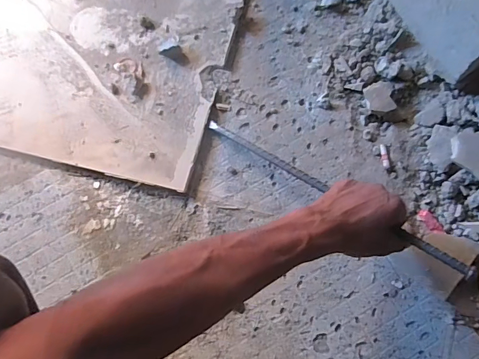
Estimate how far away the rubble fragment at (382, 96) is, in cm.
58.3
